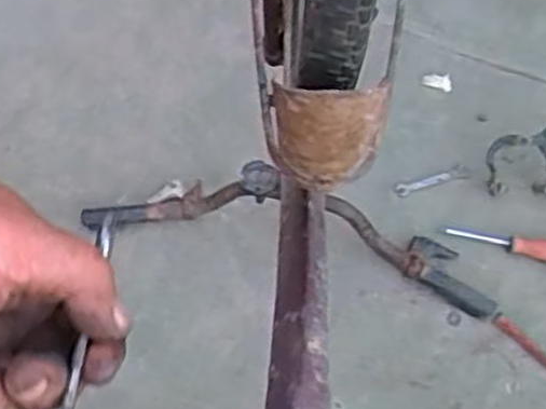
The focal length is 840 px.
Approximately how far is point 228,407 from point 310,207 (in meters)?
0.506

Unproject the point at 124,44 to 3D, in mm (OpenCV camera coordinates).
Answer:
(-232, -249, 1286)

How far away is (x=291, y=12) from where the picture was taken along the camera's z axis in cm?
75.7

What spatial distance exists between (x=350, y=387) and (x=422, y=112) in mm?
416

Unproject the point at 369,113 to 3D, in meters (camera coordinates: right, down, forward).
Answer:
(0.045, -0.042, 0.391)

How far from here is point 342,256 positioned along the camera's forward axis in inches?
44.14

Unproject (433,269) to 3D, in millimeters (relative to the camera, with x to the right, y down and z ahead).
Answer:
(206, 83, 1109)

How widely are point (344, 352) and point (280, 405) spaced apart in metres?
0.604

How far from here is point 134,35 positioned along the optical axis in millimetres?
1286

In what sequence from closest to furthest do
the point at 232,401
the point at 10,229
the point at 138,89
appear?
the point at 10,229, the point at 232,401, the point at 138,89

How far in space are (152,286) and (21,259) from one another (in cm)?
84.9

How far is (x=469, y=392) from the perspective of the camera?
105.9cm

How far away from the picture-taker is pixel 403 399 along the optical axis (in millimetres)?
1056

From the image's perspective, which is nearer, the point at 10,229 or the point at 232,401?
the point at 10,229

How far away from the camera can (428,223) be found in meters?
1.156

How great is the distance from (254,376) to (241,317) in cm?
8.0

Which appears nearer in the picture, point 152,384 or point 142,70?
point 152,384

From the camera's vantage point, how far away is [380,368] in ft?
3.524

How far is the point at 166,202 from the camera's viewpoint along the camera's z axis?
1156 mm

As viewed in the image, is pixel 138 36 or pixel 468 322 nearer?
pixel 468 322

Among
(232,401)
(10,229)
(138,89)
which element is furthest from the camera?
(138,89)

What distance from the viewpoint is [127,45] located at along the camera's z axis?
1.284 metres

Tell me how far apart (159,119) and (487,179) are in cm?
47.8
